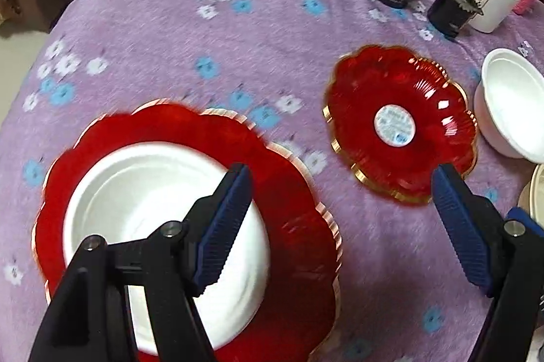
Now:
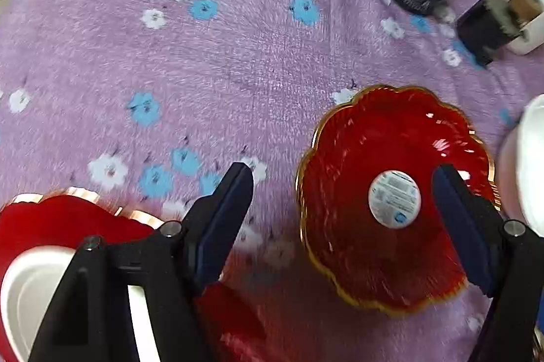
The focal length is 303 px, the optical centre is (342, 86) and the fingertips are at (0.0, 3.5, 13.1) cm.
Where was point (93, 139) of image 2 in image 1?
[166, 89]
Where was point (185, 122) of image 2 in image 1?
[239, 75]
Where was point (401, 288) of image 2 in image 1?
[410, 184]
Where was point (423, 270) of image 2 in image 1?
[425, 172]
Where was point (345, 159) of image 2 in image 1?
[355, 95]
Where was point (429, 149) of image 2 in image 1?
[416, 91]
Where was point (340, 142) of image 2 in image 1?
[350, 81]
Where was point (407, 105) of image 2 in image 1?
[394, 58]
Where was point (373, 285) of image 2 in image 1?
[388, 179]
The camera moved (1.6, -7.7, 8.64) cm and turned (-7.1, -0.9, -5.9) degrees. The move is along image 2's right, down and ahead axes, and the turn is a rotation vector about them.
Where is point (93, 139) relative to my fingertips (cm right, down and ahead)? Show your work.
Match in image 1: (166, 89)
Lens distortion: too large to triangulate
Depth by eye ≈ 14.5 cm
Right of the camera ≈ -16.3 cm
Down from the camera ≈ 3.5 cm
Offset = (right, down, depth) - fingertips = (-16.3, 3.5, 14.5) - (0.0, 3.5, 13.1) = (-16.3, 0.0, 1.4) cm
Between the fingers? no
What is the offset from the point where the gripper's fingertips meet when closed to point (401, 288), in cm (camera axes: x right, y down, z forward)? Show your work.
Match in image 1: (410, 184)
Lens distortion: too large to triangulate
Depth by eye ≈ 17.0 cm
Right of the camera ≈ 4.0 cm
Down from the camera ≈ 13.8 cm
Offset = (right, down, depth) - fingertips = (4.0, 13.8, 17.0) - (0.0, 3.5, 13.1) = (4.0, 10.3, 3.9) cm
Between the fingers? no
